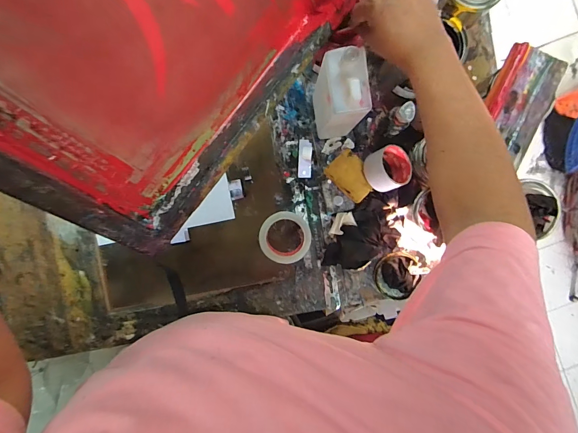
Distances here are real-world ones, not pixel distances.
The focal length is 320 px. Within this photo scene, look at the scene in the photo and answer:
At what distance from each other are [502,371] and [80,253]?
75.7 centimetres

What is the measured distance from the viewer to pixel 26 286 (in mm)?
679

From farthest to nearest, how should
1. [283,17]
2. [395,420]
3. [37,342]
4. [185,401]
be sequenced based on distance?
1. [37,342]
2. [283,17]
3. [185,401]
4. [395,420]

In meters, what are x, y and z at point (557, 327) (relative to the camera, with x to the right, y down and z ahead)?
(1.420, 0.586, 1.698)

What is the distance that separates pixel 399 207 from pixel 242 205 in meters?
0.336

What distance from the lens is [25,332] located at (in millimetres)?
659

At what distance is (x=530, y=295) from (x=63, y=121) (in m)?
0.464

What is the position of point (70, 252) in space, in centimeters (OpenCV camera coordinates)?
(-47.6, 7.8, 67.9)

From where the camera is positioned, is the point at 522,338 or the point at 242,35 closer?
the point at 522,338

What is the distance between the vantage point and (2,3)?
0.799 feet

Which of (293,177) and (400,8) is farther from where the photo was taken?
(293,177)

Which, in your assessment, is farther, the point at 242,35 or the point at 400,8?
the point at 242,35

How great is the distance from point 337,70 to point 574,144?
1569mm

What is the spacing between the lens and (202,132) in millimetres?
441

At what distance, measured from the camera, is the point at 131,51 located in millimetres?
330

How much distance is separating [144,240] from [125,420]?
0.209m

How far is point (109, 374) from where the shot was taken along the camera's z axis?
331mm

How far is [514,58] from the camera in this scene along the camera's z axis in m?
0.507

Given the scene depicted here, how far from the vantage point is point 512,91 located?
0.505 meters

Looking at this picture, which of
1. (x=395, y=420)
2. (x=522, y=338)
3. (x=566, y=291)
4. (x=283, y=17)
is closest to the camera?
(x=395, y=420)

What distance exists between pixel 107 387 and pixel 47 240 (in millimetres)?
521

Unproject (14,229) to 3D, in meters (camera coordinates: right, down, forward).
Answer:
(-0.603, 0.029, 0.685)

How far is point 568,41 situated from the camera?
1570mm
